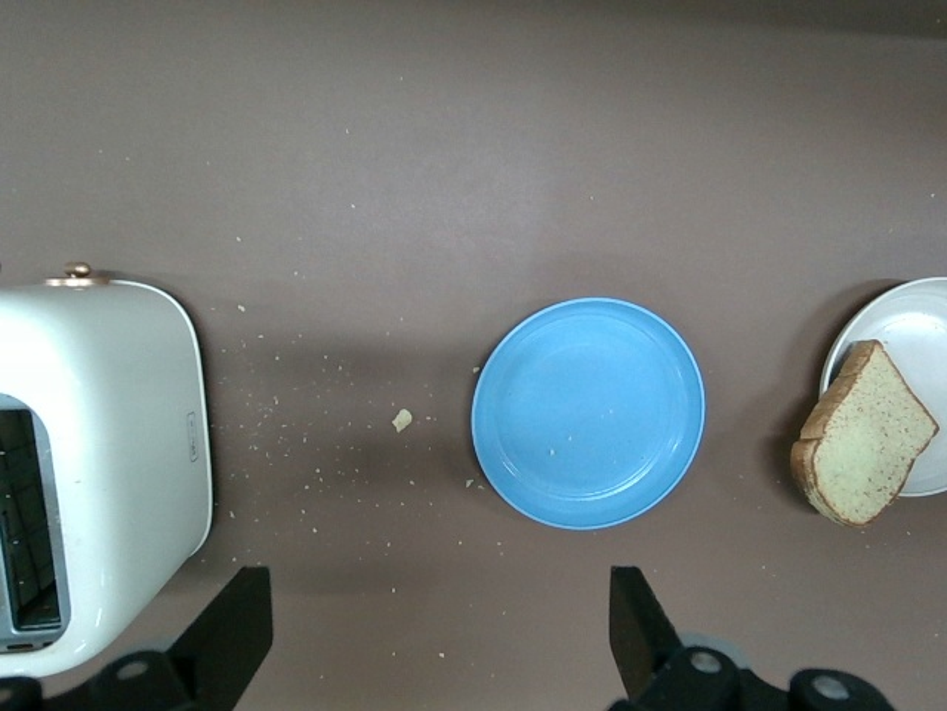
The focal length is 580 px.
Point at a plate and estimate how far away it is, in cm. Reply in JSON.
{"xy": [586, 421], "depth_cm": 49.3}
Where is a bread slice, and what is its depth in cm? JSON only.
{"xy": [869, 428], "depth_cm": 48.4}
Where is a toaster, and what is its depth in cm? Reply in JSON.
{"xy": [107, 504], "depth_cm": 32.1}
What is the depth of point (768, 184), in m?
0.48
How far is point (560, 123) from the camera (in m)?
0.46
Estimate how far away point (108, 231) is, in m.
0.44
